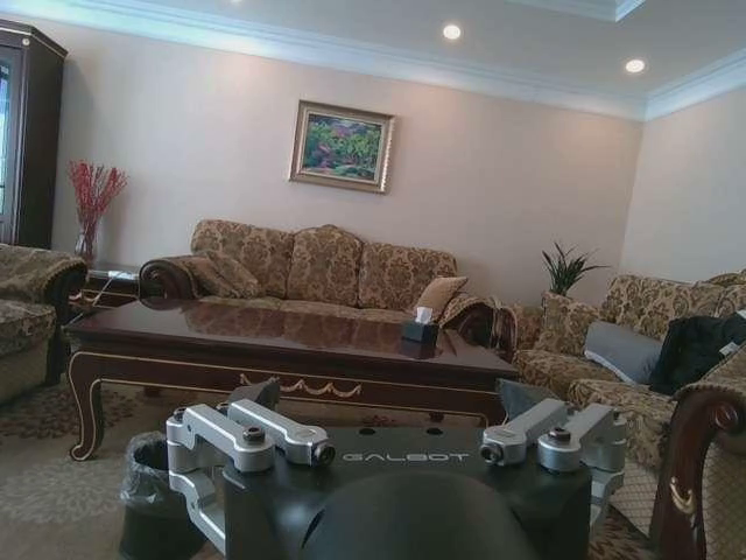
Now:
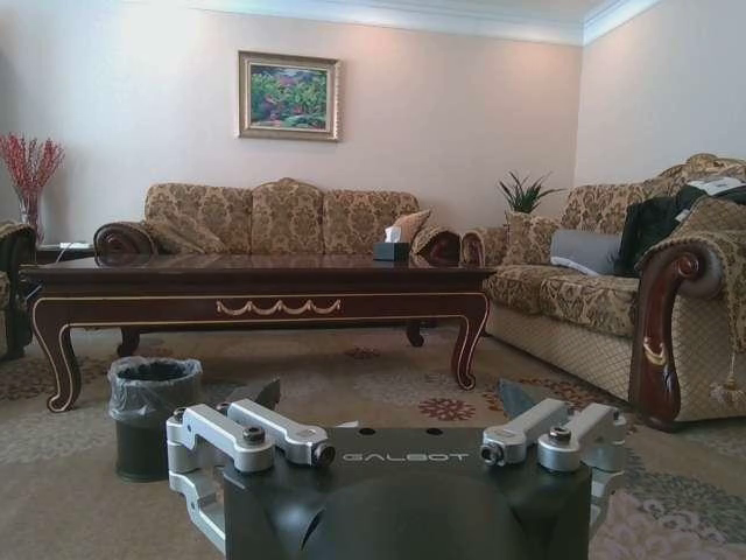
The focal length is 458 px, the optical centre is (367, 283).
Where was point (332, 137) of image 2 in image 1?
[379, 189]
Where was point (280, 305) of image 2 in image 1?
[301, 384]
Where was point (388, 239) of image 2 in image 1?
[419, 319]
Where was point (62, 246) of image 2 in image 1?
[110, 275]
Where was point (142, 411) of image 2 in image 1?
[151, 498]
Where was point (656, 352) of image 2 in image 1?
[684, 498]
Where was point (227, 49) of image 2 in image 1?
[289, 97]
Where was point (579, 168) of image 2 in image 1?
[628, 248]
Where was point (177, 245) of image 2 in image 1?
[216, 286]
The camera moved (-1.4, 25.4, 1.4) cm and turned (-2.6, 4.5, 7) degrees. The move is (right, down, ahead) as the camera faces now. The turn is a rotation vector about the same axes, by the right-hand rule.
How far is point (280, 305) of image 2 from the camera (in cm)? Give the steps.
Match in image 1: (301, 384)
Lens distortion: small
With the camera's turn undone = (301, 384) rotated by (2.6, -4.5, -7) degrees = (276, 373)
Shift in y = 373 − 305 = 68 px
Pixels from centre = 373 − 283 = 90 px
Depth = (focal length × move down − pixels from centre × move ahead) / shift = (458 × 25.4 − 90 × 1.4) / 68 = (11633.2 − 126) / 68 = 11507.2 / 68 = 169.2 cm
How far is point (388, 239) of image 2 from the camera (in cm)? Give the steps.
Match in image 1: (419, 319)
Lens distortion: small
With the camera's turn undone = (419, 319) rotated by (2.6, -4.5, -7) degrees = (386, 294)
Shift in y = 294 − 239 = 55 px
Pixels from centre = 294 − 283 = 11 px
Depth = (focal length × move down − pixels from centre × move ahead) / shift = (458 × 25.4 − 11 × 1.4) / 55 = (11633.2 − 15.4) / 55 = 11617.8 / 55 = 211.2 cm
